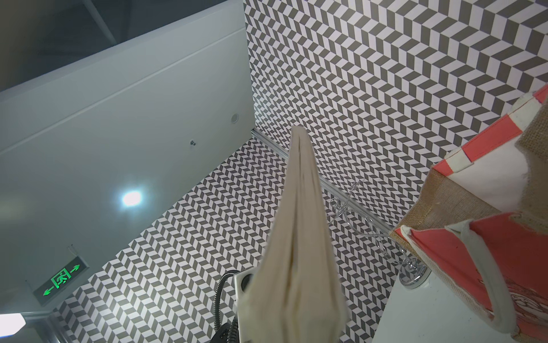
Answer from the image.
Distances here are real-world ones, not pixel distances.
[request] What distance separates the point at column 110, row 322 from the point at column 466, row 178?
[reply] The distance of the point at column 110, row 322 from the point at column 466, row 178 is about 1028 millimeters.
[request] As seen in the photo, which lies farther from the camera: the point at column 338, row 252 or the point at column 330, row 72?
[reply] Depth comparison of the point at column 338, row 252 and the point at column 330, row 72: the farther is the point at column 338, row 252.
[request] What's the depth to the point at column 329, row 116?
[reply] As far as I can tell, the point at column 329, row 116 is 665 millimeters from the camera.
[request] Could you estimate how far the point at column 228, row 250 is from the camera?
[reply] Measured from the camera, the point at column 228, row 250 is 730 millimeters away.
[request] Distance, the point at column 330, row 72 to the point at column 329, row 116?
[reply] Measured in 3D, the distance from the point at column 330, row 72 to the point at column 329, row 116 is 141 millimeters.
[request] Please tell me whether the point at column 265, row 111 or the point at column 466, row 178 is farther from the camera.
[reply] Of the pair the point at column 265, row 111 and the point at column 466, row 178, the one farther out is the point at column 265, row 111.
